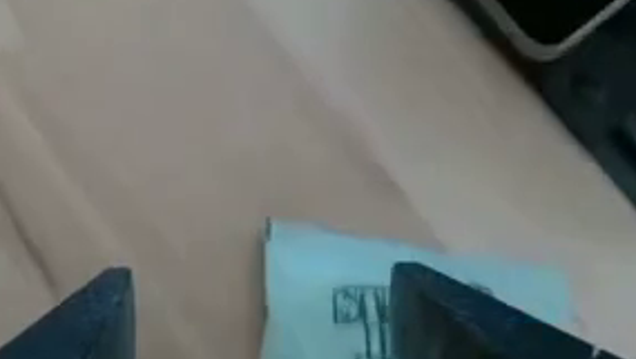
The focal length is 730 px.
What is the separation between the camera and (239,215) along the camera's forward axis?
0.140 meters

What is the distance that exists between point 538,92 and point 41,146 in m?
0.112

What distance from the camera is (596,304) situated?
15.8 cm

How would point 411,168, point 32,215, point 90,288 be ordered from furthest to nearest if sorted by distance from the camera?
point 411,168 → point 32,215 → point 90,288

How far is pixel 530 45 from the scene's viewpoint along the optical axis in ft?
0.548

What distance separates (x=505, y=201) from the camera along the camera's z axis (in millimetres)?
161

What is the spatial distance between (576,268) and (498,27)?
0.055m

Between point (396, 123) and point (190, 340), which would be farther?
point (396, 123)

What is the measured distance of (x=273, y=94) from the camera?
0.501 feet

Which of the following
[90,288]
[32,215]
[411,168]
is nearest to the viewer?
[90,288]

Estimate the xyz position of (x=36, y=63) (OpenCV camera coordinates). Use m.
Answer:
(-0.056, -0.023, 0.138)

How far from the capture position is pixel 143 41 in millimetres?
148

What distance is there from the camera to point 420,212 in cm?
15.3

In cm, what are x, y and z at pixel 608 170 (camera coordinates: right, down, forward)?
(6.3, -0.2, 17.3)

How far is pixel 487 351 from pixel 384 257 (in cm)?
6.3

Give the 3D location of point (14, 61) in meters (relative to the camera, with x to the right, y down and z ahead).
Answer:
(-0.061, -0.024, 0.136)

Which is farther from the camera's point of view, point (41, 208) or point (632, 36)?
point (632, 36)

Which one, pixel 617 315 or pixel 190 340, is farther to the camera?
pixel 617 315

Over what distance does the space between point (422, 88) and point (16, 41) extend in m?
0.088

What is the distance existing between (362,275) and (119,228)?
47 millimetres

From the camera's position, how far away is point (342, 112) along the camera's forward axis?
156 mm

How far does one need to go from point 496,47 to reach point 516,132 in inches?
0.87

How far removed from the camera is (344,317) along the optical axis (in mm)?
136
